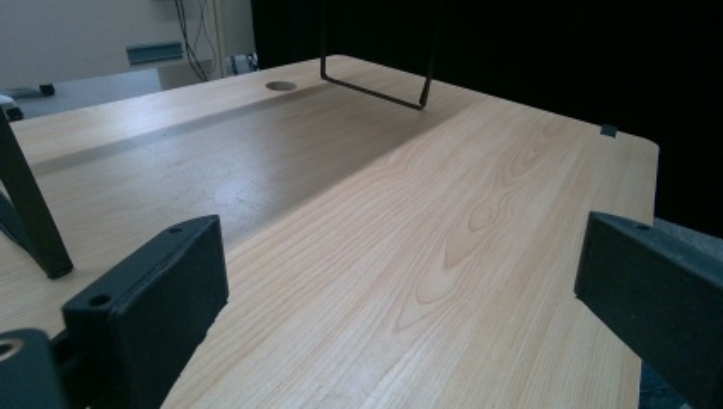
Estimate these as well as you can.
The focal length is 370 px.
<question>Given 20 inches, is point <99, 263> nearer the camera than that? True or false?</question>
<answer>True</answer>
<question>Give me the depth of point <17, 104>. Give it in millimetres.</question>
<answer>1896 millimetres</answer>
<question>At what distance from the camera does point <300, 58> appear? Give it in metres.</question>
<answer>1.535 metres</answer>
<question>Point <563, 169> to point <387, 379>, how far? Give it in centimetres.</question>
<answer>37.4 centimetres</answer>
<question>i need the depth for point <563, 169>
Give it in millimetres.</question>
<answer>466 millimetres</answer>
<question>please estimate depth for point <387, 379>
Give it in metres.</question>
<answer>0.219 metres</answer>
